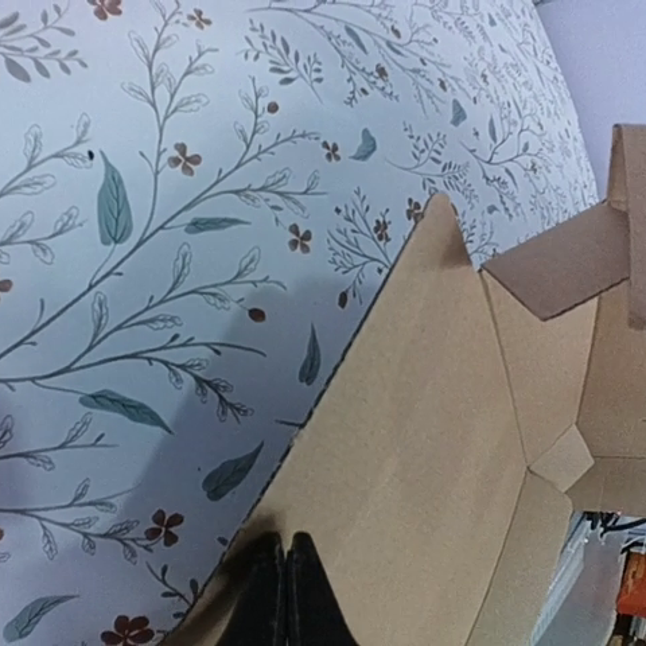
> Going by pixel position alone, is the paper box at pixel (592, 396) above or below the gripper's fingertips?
above
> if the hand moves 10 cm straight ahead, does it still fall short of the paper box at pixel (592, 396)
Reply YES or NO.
YES
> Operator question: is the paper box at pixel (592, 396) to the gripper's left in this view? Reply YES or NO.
NO
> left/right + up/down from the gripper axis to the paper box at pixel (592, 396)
right by 23.1 cm, down by 9.0 cm
